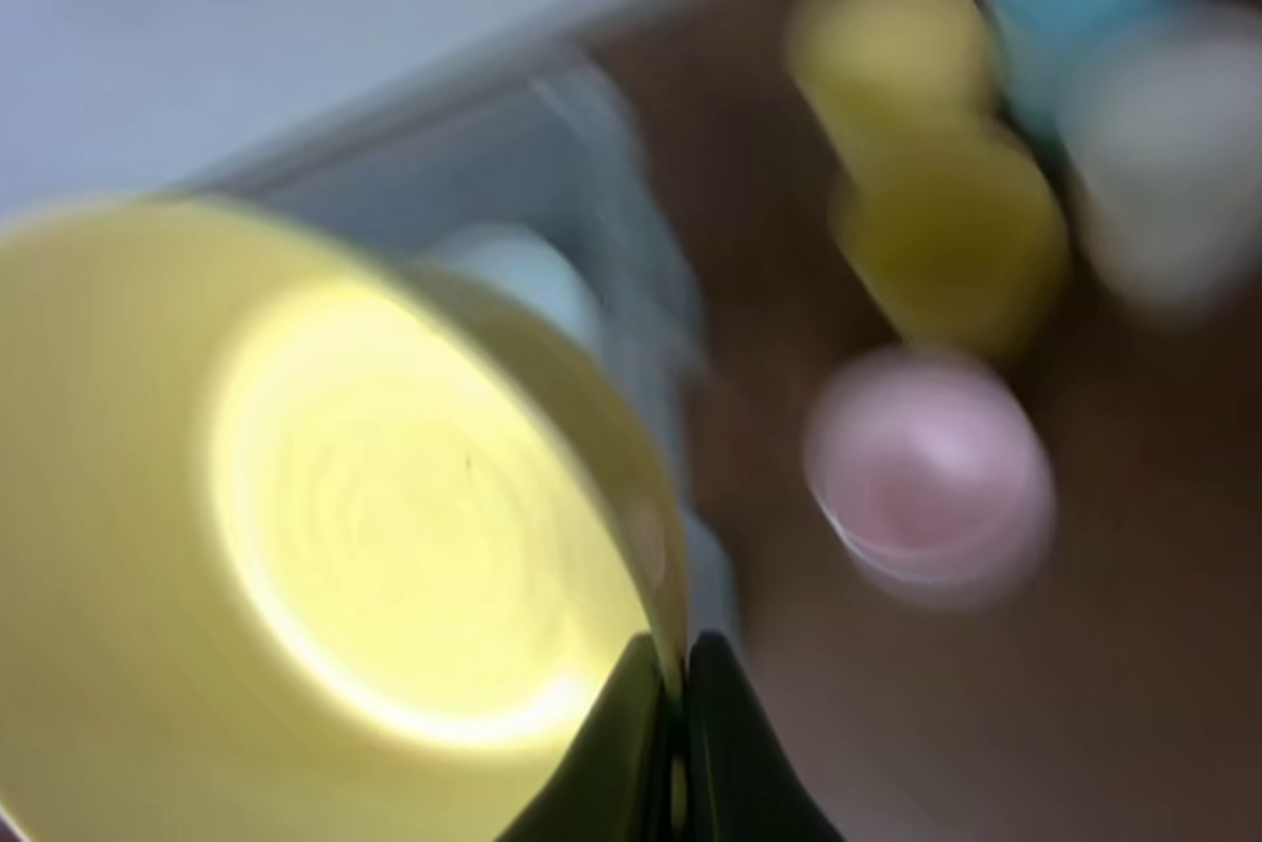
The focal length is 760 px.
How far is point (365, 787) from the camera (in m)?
0.140
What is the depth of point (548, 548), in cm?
13.0
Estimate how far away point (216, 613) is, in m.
0.139
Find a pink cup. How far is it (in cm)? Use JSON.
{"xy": [933, 471], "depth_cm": 32.3}
